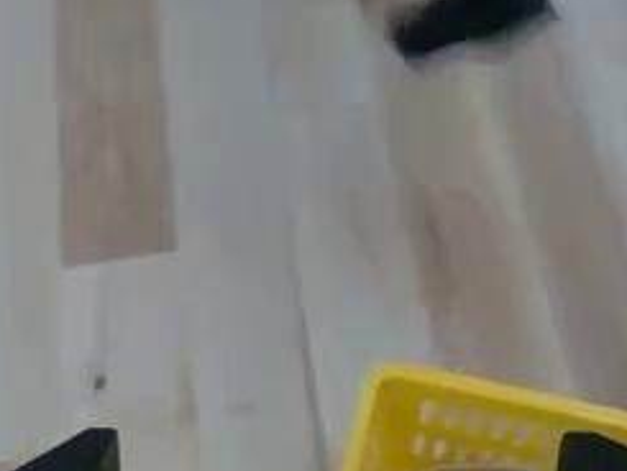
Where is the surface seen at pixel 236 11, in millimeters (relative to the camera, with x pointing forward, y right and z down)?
(379, -35, -99)

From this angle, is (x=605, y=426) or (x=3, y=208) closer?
(x=605, y=426)

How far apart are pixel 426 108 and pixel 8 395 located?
0.654ft

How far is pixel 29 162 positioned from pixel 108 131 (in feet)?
0.116

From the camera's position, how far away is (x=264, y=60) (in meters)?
0.365

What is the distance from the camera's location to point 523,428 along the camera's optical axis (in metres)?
0.239

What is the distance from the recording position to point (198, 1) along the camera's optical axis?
0.383 meters

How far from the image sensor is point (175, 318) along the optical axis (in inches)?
12.07

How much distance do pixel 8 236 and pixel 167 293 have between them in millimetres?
71

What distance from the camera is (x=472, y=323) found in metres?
0.303

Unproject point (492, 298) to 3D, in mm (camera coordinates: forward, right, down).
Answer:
(308, 65, 23)

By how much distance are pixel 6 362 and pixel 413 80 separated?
19.9 cm

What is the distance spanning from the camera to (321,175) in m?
0.336

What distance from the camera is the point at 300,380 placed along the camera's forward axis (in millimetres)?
294

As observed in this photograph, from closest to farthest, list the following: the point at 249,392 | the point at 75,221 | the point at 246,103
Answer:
1. the point at 249,392
2. the point at 75,221
3. the point at 246,103

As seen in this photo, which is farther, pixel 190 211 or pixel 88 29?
pixel 88 29

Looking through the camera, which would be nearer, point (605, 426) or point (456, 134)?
point (605, 426)

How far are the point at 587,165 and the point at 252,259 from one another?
0.136 metres

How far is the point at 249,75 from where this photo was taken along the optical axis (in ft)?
1.185

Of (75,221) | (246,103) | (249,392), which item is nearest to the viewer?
(249,392)

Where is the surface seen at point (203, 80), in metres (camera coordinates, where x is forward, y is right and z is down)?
(0.361, -0.048, -0.065)

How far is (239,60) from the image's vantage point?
1.200ft

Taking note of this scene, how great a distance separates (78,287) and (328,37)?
153 millimetres
